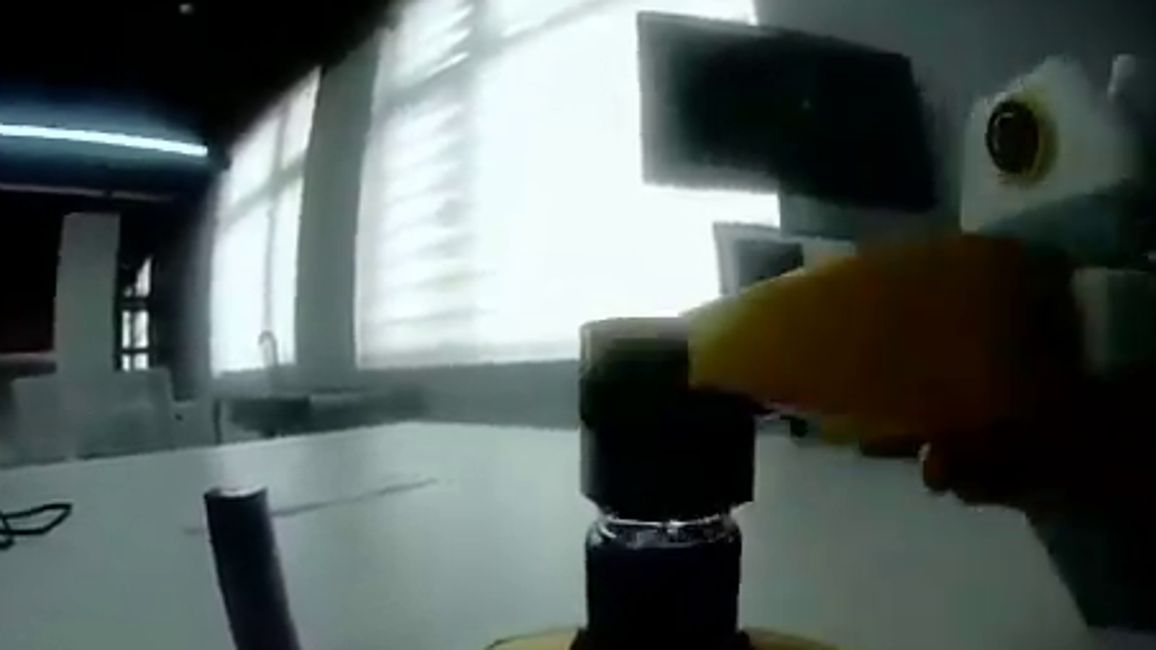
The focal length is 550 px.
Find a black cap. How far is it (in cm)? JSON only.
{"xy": [663, 443], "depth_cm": 9.8}
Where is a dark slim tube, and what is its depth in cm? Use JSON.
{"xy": [239, 510], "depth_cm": 15.5}
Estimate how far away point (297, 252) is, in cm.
235.5
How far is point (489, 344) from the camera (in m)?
1.70
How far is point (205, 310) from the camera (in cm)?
297.9
